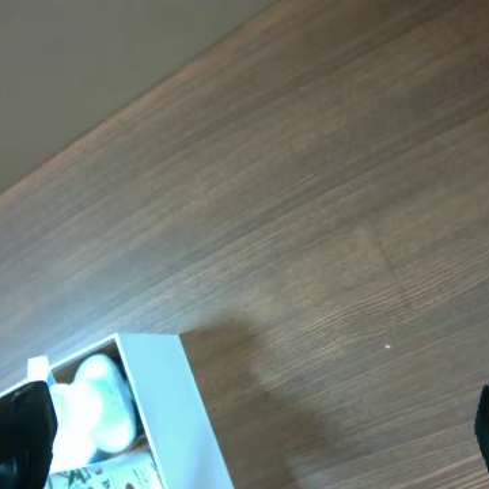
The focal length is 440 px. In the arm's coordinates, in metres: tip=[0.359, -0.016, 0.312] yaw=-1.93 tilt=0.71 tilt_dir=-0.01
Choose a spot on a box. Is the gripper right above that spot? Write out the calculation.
Box: pixel (182, 443)
Spot straight below the gripper: (380, 361)
Error right in the picture ≈ -0.163 m
Error up in the picture ≈ -0.069 m
Picture right, in the arm's axes = (cos(yaw), sin(yaw)) = (cos(-1.93), sin(-1.93)) = (-0.352, -0.936)
Picture up, in the arm's axes = (-sin(yaw), cos(yaw)) = (0.936, -0.352)
Move = error right * picture right + error up * picture up = -0.163 * (-0.352, -0.936) + (-0.069) * (0.936, -0.352) = (-0.007, 0.177) m
Goal = tip + move = (0.359, -0.016) + (-0.007, 0.177) = (0.352, 0.161) m
Length of the move = sqrt((-0.007)^2 + 0.177^2) = 0.177 m
Lined up (within 0.02 m)? 0.177 >= 0.02, so no
